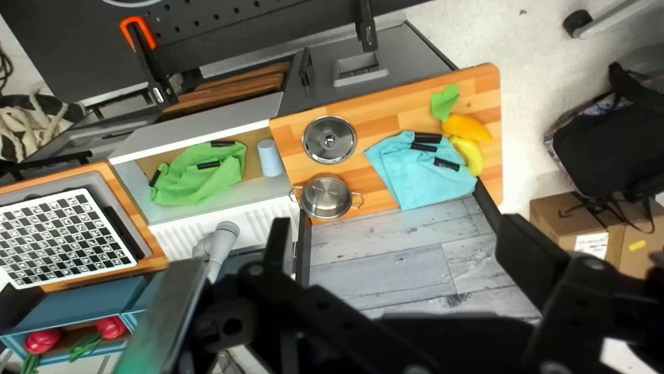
Can you tell me whether the cloth at (423, 183) or the lid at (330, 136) is smaller in real life?
The lid.
Along the camera's axes, how far is it from the cloth at (423, 183) to the lid at (330, 136) in each of left/right, up/down and forward/back? Use mm. Roughly is fine.
Left by 172 mm, up by 85 mm, back by 16 mm.
